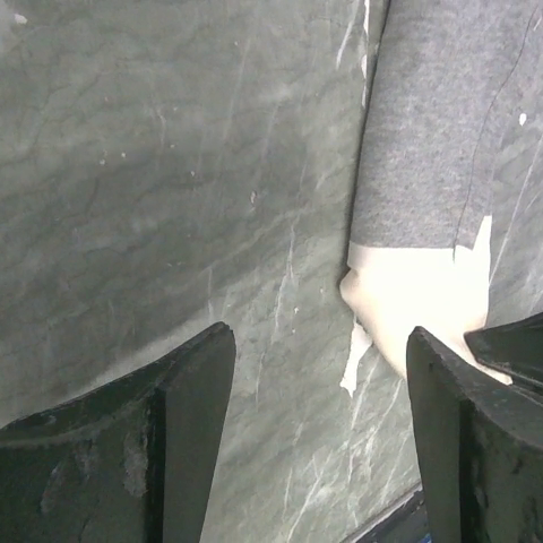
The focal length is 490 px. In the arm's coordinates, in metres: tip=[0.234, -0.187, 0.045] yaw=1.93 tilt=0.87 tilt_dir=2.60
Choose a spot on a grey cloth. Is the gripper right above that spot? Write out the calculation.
Grey cloth: pixel (424, 187)
Where the gripper would land: (251, 294)
Error right in the picture ≈ 0.069 m
Error up in the picture ≈ 0.032 m
Picture right, in the arm's axes = (cos(yaw), sin(yaw)) = (cos(1.93), sin(1.93)) = (-0.352, 0.936)
Picture up, in the arm's axes = (-sin(yaw), cos(yaw)) = (-0.936, -0.352)
Move = error right * picture right + error up * picture up = 0.069 * (-0.352, 0.936) + 0.032 * (-0.936, -0.352) = (-0.054, 0.053) m
New position = tip + move = (0.234, -0.187) + (-0.054, 0.053) = (0.180, -0.134) m
Distance to move = sqrt((-0.054)^2 + 0.053^2) = 0.076 m
Lined up (within 0.02 m)? 0.076 >= 0.02, so no
